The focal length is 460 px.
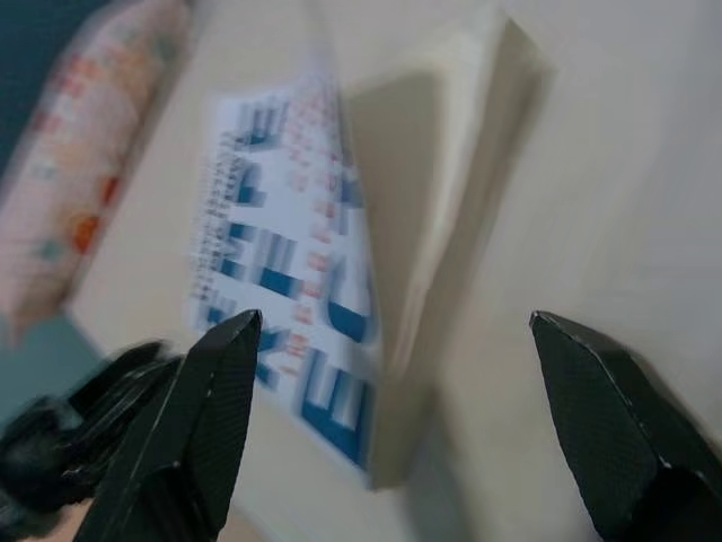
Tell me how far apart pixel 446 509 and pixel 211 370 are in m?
0.076

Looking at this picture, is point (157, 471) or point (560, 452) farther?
point (560, 452)

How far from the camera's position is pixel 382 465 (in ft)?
0.420

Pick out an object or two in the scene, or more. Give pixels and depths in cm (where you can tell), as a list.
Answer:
- book (340, 283): 14.3 cm
- patterned pillow (79, 169)

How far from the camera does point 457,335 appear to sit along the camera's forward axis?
0.125 metres

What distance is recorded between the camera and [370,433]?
0.397ft

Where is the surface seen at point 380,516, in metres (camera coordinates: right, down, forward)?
(0.006, 0.073, 0.132)

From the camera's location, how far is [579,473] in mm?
85

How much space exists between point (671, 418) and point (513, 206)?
0.213 feet

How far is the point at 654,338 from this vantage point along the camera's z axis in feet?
0.312

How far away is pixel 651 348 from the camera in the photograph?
0.095m

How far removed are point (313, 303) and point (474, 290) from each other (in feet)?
0.181

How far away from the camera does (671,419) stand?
0.229ft

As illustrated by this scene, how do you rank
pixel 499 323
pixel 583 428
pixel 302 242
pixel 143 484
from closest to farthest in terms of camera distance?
pixel 143 484
pixel 583 428
pixel 499 323
pixel 302 242

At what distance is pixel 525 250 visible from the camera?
11.6 cm

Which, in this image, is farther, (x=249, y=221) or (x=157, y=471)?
(x=249, y=221)

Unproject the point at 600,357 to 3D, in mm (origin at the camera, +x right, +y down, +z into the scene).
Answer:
(42, 16, 80)

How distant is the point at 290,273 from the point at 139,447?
0.107 meters
